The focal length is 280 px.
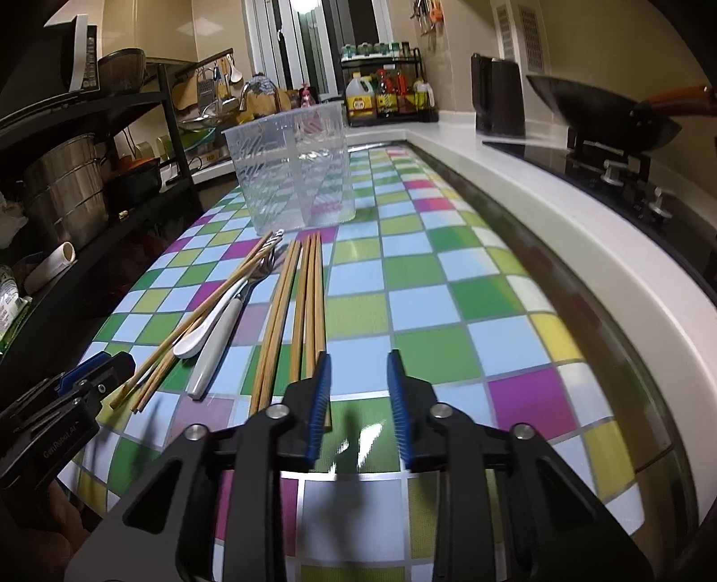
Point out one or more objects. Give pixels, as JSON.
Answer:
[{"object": "black wok", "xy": [605, 116]}]

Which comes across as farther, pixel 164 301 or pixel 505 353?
pixel 164 301

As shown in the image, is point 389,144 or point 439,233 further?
point 389,144

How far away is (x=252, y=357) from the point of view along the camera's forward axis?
186 mm

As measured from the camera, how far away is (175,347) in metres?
0.18

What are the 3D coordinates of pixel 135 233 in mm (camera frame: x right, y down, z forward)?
(-725, -195, 663)

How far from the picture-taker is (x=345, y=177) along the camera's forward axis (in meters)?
0.32

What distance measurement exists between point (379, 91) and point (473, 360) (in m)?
1.33

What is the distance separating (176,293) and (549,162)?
57.9cm

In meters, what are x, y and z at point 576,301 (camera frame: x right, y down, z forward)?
(0.203, 0.007, 0.196)

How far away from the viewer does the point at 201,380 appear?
161 millimetres

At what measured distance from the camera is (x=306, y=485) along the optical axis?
4.40 inches

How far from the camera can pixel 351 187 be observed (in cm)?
33.0

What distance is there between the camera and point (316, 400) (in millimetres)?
86

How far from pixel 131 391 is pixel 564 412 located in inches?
12.34

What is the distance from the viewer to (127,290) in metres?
0.61

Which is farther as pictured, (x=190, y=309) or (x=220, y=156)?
(x=220, y=156)

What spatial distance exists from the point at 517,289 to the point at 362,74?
1365mm
